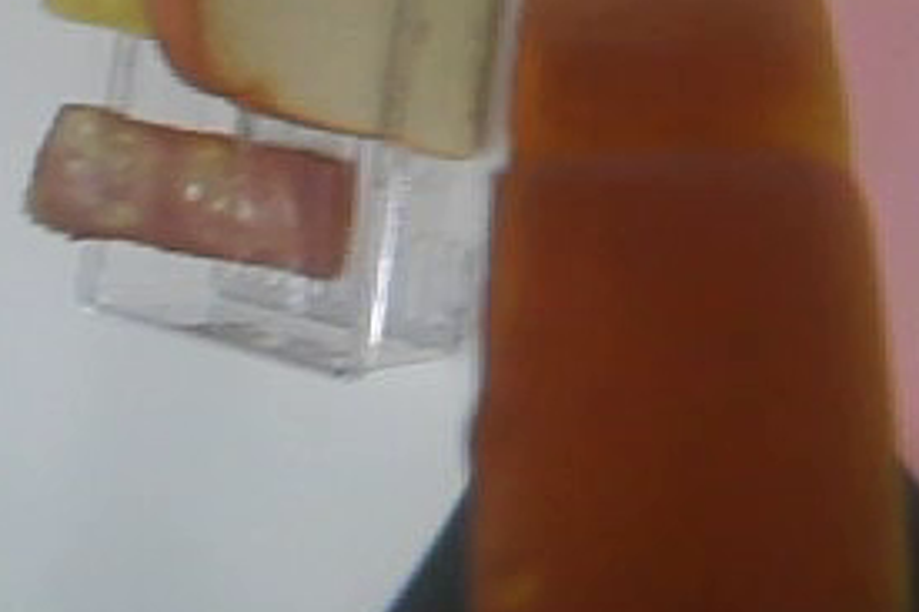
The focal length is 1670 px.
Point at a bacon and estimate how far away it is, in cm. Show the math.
Pixel: (188, 192)
Endpoints: (181, 250), (205, 132)
Size in the image = sqrt((205 - 181)^2 + (250 - 132)^2) = 120 px
Physical size: about 4.0 cm
Distance from the camera = focal length * physical size / size in the image = 1670 * 4.0 / 120 = 55.7 cm
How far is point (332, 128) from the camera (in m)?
0.47
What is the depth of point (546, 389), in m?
0.08
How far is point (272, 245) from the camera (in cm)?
56.4
